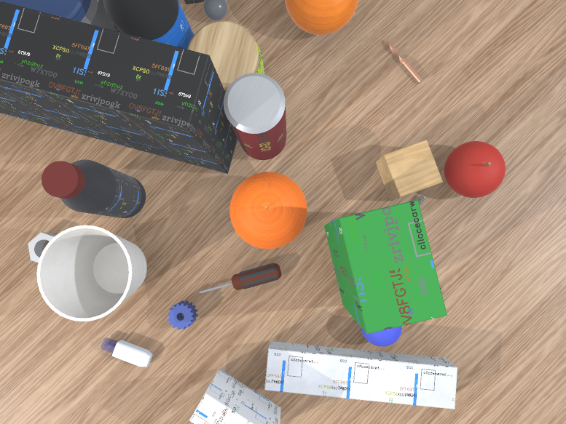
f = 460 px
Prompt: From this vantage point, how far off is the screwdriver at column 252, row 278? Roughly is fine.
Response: 493mm.

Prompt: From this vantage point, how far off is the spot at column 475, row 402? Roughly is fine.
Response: 498mm.

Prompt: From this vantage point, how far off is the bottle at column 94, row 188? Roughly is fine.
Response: 400mm.

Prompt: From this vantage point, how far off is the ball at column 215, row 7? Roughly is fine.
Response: 506mm.

